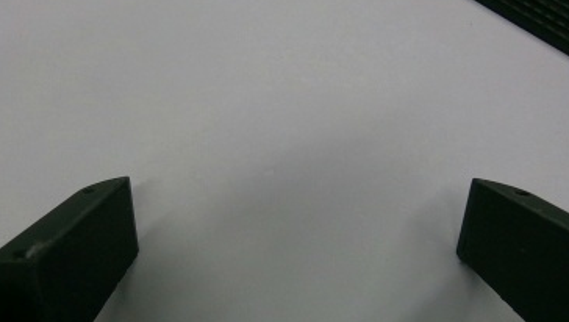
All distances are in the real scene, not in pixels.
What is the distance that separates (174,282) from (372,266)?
0.189 ft

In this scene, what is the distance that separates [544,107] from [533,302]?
3.35 inches

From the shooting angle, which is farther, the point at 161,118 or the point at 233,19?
the point at 233,19

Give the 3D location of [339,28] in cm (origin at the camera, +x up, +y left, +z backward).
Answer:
(5.3, -2.2, -13.9)

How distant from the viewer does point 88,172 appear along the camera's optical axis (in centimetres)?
10.6

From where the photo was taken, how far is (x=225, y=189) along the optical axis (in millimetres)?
107

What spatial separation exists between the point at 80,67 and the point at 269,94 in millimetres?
73

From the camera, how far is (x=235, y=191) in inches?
4.20

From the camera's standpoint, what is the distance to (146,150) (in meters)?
0.111

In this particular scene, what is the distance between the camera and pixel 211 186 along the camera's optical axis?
0.107 metres

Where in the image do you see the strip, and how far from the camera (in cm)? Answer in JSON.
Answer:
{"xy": [538, 14], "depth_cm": 14.3}

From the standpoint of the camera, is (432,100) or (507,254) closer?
(507,254)

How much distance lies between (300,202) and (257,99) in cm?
4.1

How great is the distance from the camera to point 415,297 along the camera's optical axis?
9.6cm

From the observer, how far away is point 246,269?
0.319ft

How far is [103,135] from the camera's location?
4.43 inches

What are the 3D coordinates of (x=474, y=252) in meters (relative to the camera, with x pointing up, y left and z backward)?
(-0.022, -0.046, -0.085)

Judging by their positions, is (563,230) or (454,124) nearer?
(563,230)
